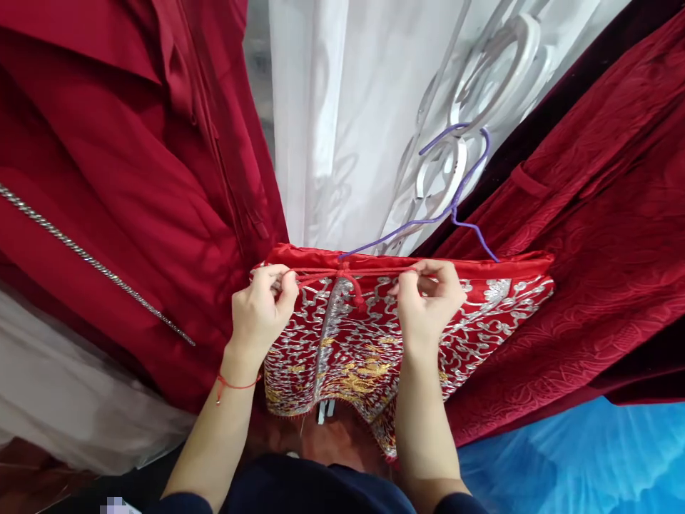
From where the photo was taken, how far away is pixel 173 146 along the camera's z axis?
272mm

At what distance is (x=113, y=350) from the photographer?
404 millimetres

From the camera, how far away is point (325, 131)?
0.440 m

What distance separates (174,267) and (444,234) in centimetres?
54.5

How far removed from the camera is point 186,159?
11.23 inches

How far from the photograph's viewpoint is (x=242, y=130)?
12.43 inches

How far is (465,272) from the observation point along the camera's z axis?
0.282 m

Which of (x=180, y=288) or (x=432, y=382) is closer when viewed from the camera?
(x=432, y=382)

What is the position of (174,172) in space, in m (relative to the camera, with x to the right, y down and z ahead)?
(-0.180, -0.120, 0.235)

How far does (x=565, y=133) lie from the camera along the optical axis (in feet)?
1.086

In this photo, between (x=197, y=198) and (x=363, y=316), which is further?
(x=363, y=316)

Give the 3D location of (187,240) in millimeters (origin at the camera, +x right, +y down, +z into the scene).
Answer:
(-215, -31, 304)

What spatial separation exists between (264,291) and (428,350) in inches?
7.35

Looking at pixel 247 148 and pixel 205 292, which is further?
pixel 205 292

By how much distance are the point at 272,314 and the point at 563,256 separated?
1.283ft

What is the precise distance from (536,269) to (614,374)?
225mm

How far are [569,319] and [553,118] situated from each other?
15.43 inches

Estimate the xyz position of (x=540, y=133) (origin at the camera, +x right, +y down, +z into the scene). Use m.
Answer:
(0.317, -0.262, 0.376)

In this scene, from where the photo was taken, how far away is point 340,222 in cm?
68.8

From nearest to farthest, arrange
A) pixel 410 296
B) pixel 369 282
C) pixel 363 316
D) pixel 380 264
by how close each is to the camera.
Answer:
pixel 410 296, pixel 380 264, pixel 369 282, pixel 363 316

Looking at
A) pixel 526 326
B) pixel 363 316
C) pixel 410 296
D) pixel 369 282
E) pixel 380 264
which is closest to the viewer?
pixel 410 296

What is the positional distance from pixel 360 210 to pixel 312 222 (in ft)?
0.517

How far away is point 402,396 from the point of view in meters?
0.268
